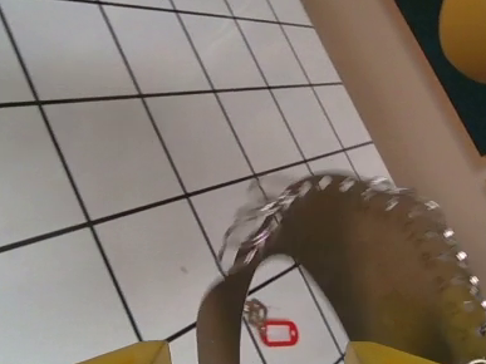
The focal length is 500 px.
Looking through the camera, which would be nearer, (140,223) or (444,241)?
(444,241)

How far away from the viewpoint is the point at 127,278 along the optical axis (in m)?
0.363

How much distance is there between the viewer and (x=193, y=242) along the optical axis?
42.0cm

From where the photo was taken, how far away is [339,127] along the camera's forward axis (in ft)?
2.252

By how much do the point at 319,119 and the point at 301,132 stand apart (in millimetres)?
55

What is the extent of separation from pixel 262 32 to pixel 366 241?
50.0cm

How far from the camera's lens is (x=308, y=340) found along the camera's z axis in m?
0.464

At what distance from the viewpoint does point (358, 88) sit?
800 millimetres

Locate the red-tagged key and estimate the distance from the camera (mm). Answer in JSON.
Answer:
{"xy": [279, 331], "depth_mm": 443}

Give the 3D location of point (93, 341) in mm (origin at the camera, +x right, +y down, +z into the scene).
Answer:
(-98, 105, 326)

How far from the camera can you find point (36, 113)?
369 millimetres

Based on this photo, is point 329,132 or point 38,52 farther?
point 329,132

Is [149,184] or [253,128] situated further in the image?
[253,128]

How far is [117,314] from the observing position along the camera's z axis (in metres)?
0.345

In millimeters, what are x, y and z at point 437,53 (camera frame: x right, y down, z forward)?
(285, -188, 720)

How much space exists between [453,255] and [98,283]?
244 millimetres

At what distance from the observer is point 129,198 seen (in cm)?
39.4

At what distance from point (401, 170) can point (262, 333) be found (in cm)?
44.5
